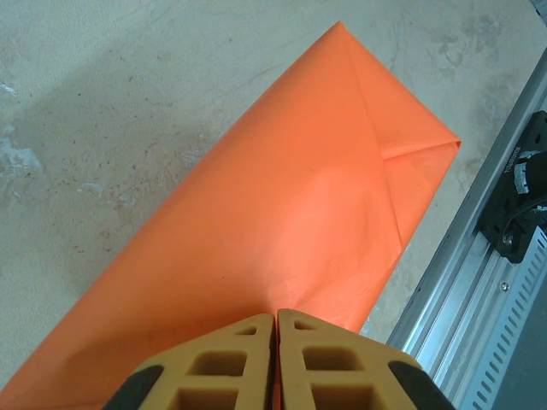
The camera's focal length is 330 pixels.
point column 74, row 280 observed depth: 205 mm.
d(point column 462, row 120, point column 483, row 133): 35 mm.
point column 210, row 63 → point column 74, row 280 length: 181 mm.
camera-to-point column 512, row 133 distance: 398 mm.
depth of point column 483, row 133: 379 mm.
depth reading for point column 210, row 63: 257 mm.
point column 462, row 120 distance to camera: 368 mm.
